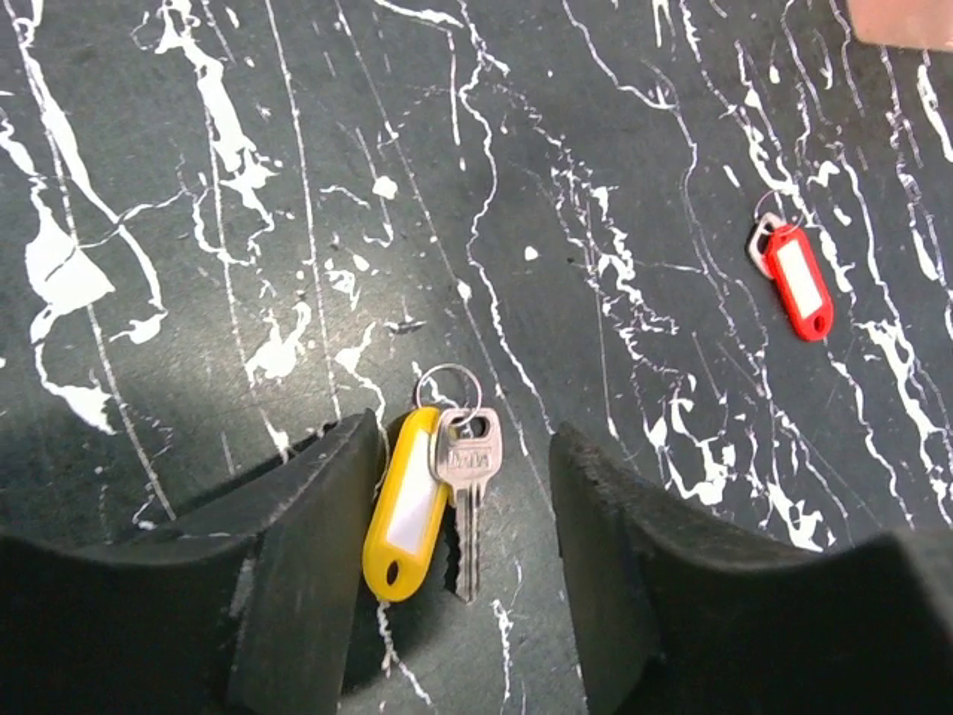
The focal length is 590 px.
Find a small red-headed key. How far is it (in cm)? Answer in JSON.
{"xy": [779, 246], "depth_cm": 22.6}
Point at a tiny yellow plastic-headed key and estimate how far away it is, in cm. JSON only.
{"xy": [408, 513], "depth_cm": 14.5}
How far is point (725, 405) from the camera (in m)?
0.210
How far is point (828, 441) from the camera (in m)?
0.233
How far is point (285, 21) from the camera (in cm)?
15.5
